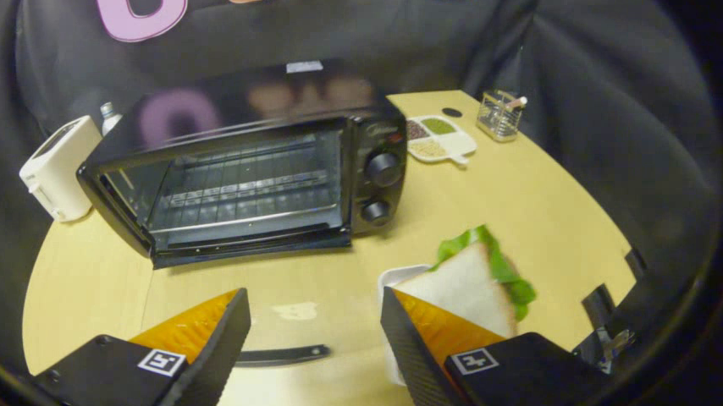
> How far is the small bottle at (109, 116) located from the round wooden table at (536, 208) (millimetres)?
777 millimetres
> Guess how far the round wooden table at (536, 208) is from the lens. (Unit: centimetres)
41.6 centimetres
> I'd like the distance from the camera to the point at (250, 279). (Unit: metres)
0.307 metres
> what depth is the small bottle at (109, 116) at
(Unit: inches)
12.3 inches
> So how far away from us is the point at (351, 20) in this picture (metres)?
0.536 metres
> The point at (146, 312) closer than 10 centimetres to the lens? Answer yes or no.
no
